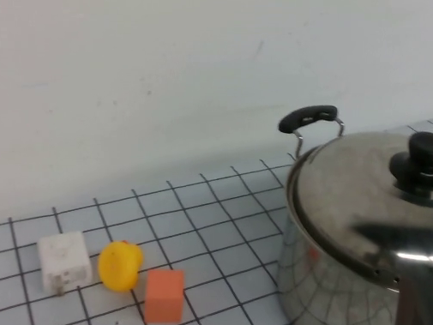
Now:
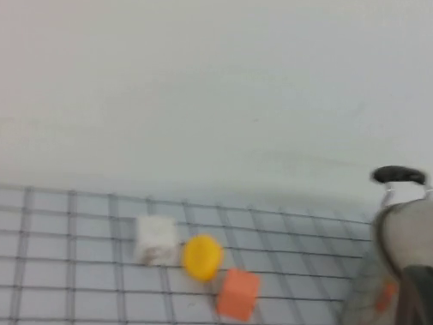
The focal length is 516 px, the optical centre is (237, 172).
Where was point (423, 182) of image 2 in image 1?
[333, 118]
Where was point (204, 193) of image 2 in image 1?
[113, 186]
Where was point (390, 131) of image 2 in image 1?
[292, 64]
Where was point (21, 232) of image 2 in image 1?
out of view
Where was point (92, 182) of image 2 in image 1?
out of view
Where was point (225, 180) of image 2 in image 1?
[132, 166]
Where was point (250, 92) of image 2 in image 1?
[124, 67]
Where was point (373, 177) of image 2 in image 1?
[279, 130]
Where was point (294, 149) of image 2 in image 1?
[196, 113]
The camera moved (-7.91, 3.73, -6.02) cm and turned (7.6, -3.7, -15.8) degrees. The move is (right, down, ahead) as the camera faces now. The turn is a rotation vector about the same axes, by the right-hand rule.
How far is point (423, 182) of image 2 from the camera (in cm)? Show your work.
Same point in image 1: (333, 118)
Lens distortion: small
Without the rotation = (333, 118) rotated by (-7.6, 3.7, 15.8) degrees = (369, 219)
Parallax in x = 369 − 423 = -54 px
Pixels from centre = 369 − 237 = 132 px
Depth = (focal length × move right − pixels from centre × move ahead) ÷ parallax = (516 × (-7.91) − 132 × (-6.02)) ÷ (-54) = (-4081.56 − (-794.64)) ÷ (-54) = -3286.92 ÷ (-54) = 60.9 cm
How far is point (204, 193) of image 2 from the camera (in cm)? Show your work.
Same point in image 1: (113, 186)
Lens distortion: small
Without the rotation = (113, 186) rotated by (-7.6, 3.7, 15.8) degrees = (138, 224)
Parallax in x = 138 − 204 = -66 px
Pixels from centre = 138 − 237 = -99 px
Depth = (focal length × move right − pixels from centre × move ahead) ÷ parallax = (516 × (-7.91) − (-99) × (-6.02)) ÷ (-66) = (-4081.56 − 595.98) ÷ (-66) = -4677.54 ÷ (-66) = 70.9 cm
